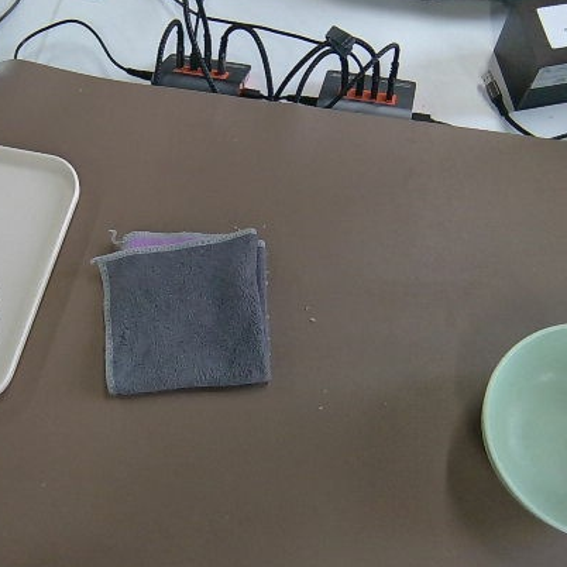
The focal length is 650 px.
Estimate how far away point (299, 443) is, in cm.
46.7
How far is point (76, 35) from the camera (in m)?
0.761
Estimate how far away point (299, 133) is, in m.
0.559
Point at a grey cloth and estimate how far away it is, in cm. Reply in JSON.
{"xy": [186, 319], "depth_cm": 49.8}
